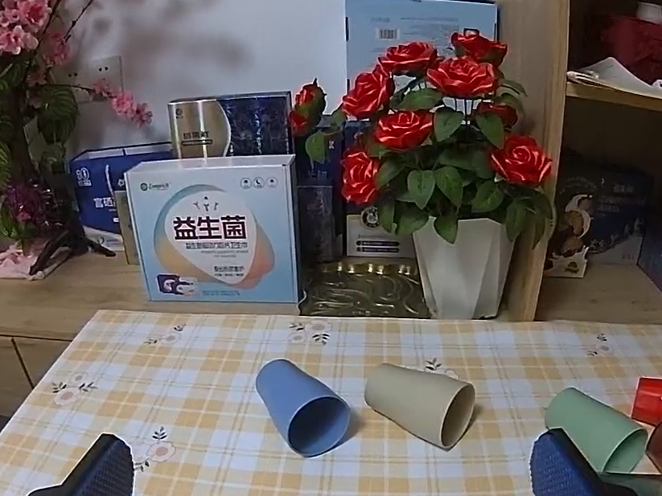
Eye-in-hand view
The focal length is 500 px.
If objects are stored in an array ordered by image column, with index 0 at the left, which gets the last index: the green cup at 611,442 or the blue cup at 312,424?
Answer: the green cup
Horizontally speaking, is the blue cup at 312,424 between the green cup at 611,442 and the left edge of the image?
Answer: yes
